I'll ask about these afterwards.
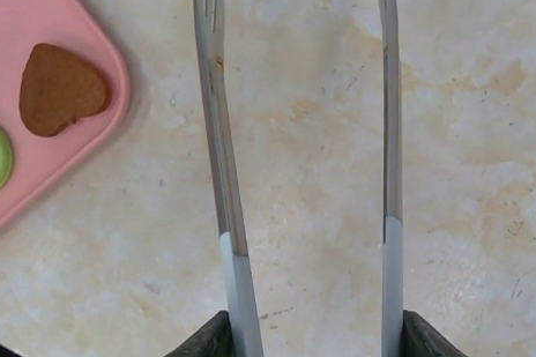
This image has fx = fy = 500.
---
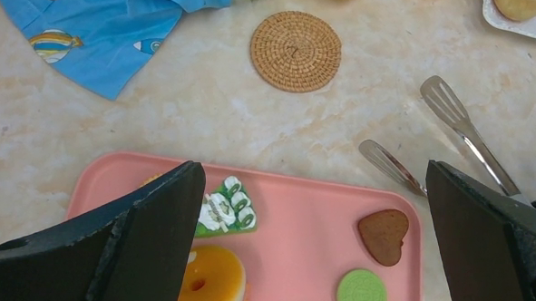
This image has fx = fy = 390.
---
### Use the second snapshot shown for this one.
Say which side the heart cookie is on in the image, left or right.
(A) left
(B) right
B

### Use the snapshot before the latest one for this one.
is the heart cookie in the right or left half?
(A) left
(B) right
A

